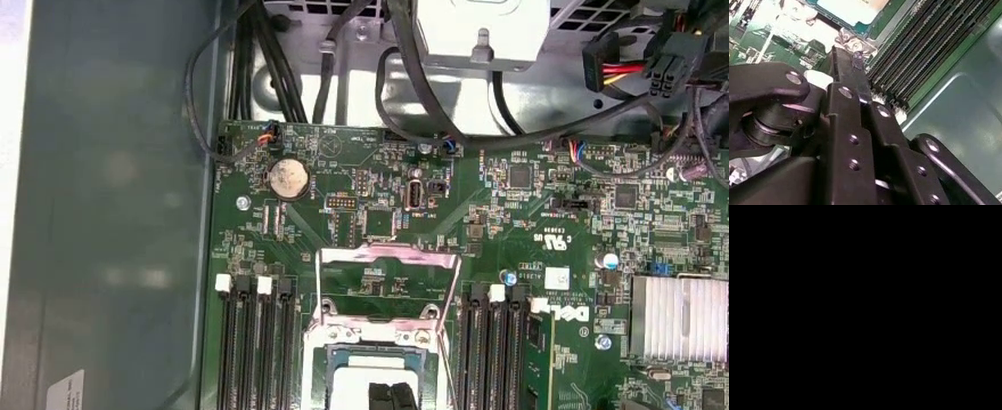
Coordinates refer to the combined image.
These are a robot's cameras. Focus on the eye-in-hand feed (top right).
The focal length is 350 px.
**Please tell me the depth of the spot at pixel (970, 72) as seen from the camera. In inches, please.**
9in

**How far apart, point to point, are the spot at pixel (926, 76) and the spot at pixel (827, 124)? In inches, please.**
6in

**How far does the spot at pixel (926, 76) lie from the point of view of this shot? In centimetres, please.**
25cm

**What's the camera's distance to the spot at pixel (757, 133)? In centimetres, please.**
11cm

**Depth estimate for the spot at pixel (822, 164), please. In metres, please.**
0.08m

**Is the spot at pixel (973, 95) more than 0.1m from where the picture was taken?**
Yes

